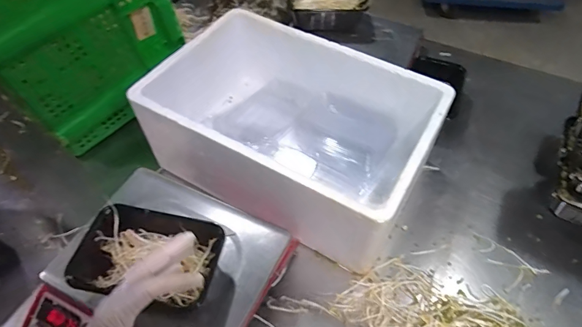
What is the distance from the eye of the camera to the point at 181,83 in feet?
2.48

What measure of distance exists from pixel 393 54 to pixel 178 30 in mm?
476

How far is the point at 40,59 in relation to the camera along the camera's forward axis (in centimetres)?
66.4

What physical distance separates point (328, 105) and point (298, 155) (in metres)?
0.14

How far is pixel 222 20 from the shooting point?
2.579 feet

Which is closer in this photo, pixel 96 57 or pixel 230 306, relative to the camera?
pixel 230 306

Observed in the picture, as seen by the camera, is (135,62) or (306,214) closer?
(306,214)

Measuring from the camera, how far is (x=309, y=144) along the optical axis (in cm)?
80.3

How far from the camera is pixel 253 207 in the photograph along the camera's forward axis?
711mm

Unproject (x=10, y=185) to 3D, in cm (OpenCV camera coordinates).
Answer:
(-55.9, 4.4, 81.9)

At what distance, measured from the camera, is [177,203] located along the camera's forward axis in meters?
0.64

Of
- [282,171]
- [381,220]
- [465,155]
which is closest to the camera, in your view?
[381,220]

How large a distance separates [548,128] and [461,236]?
367 millimetres

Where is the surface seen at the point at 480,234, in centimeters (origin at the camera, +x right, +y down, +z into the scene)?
(35.5, 13.2, 71.4)

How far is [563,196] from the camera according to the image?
2.285 feet

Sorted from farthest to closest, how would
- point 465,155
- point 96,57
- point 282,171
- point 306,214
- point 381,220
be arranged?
1. point 465,155
2. point 96,57
3. point 306,214
4. point 282,171
5. point 381,220

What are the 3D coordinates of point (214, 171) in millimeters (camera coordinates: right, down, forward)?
(-134, 15, 707)

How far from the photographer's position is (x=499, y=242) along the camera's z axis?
27.70 inches

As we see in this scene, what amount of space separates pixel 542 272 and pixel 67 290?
76.9 cm

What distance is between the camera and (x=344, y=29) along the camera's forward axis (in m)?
0.91

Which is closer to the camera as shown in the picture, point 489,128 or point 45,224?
point 45,224

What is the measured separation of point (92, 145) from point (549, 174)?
95.1 centimetres

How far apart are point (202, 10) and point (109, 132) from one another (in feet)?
1.66
